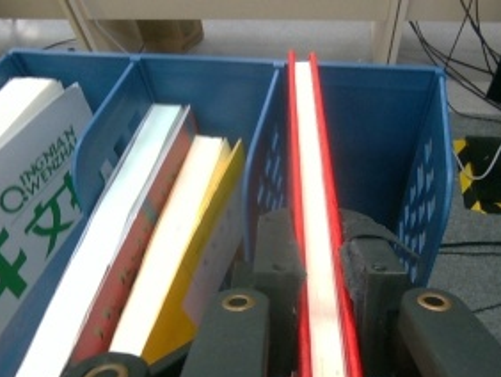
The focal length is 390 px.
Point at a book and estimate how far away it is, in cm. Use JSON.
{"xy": [79, 322], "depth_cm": 15.6}
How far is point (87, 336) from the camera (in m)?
0.159
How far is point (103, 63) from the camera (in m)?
0.223
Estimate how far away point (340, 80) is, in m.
0.207
